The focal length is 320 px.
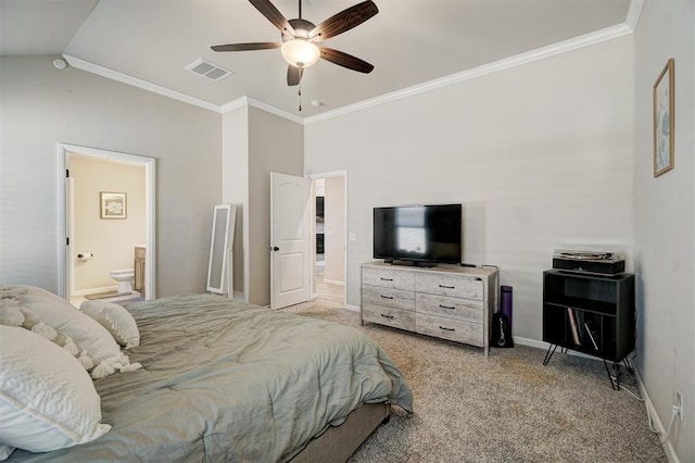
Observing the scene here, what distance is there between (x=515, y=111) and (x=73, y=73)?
4659 millimetres

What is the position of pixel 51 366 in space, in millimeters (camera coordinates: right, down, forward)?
(-863, 394, 926)

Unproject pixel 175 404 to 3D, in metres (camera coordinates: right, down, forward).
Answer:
(-0.58, 0.58, 1.07)

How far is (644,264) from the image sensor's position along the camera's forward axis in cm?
238

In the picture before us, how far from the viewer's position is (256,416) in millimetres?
1175

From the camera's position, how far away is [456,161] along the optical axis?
3.72 m

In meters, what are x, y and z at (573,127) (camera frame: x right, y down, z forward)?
(2.16, -0.99, 3.02)

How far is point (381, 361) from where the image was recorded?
1870 mm

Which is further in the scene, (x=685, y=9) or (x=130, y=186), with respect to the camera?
(x=130, y=186)

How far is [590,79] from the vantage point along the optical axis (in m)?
2.96

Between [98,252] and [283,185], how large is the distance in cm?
389

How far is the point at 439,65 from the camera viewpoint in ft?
11.4

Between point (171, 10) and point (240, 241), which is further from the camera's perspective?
point (240, 241)

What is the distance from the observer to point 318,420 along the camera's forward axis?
139 centimetres

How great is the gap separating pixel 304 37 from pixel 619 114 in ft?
9.21

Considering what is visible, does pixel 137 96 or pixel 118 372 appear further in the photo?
pixel 137 96

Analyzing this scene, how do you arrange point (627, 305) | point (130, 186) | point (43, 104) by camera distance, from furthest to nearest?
point (130, 186)
point (43, 104)
point (627, 305)

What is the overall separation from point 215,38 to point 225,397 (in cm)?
310

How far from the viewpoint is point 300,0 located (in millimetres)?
2354

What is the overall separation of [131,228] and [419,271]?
5704 millimetres

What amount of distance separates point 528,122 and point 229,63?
3210 mm

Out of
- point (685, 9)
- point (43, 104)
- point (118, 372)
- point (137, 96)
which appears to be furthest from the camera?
point (137, 96)

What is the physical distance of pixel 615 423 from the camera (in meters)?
1.99
